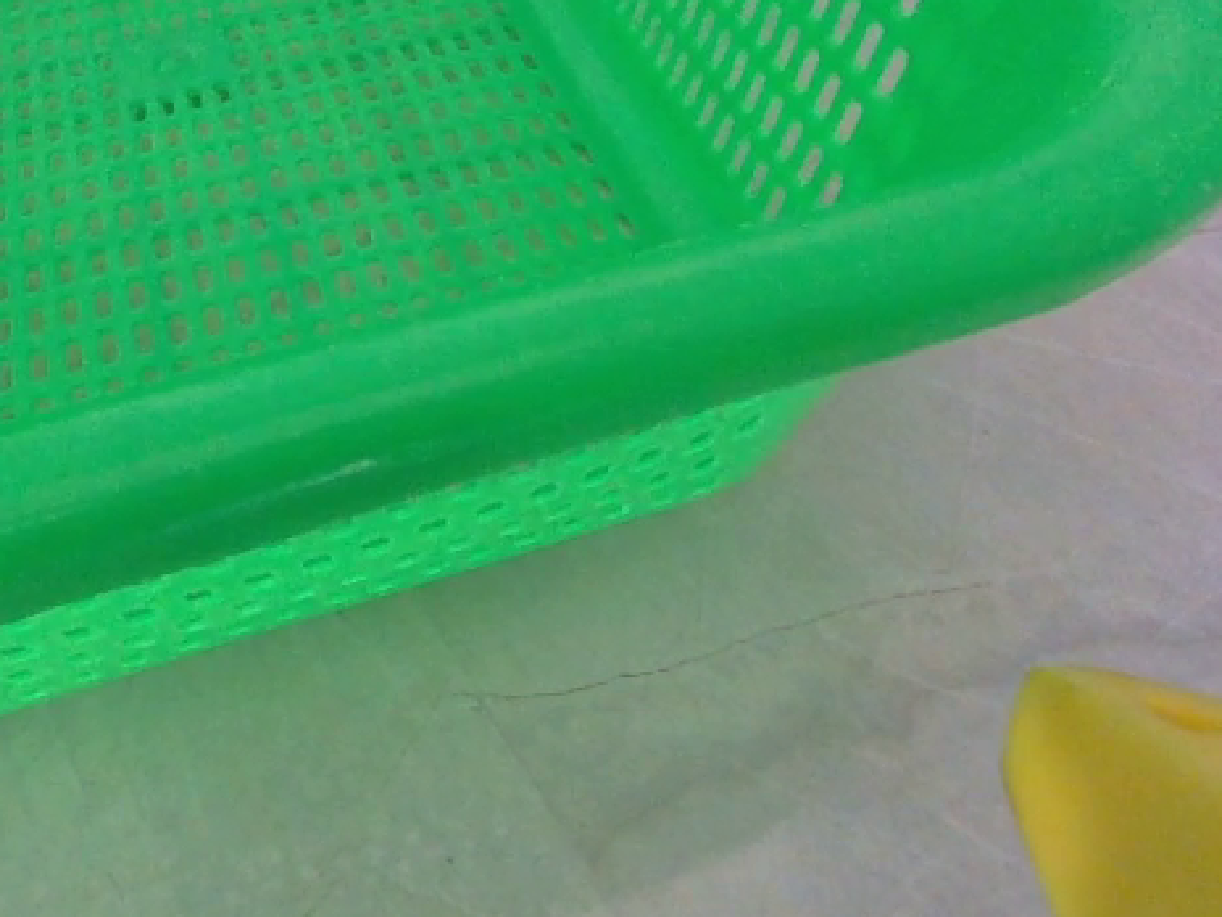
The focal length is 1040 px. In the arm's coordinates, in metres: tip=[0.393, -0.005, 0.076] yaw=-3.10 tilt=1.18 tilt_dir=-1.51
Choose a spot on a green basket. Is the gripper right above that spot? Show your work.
Green basket: pixel (256, 164)
Spot straight below the gripper: (501, 903)
Gap right in the picture ~ -0.052 m
Gap up in the picture ~ 0.146 m
Picture right, in the arm's axes = (cos(yaw), sin(yaw)) = (cos(-3.10), sin(-3.10)) = (-0.999, -0.042)
Picture up, in the arm's axes = (-sin(yaw), cos(yaw)) = (0.042, -0.999)
Move = gap right * picture right + gap up * picture up = -0.052 * (-0.999, -0.042) + 0.146 * (0.042, -0.999) = (0.058, -0.144) m
New position = tip + move = (0.393, -0.005) + (0.058, -0.144) = (0.451, -0.149) m
Distance to move = sqrt(0.058**2 + (-0.144)**2) = 0.155 m
Lined up (within 0.02 m)? 0.155 >= 0.02, so no
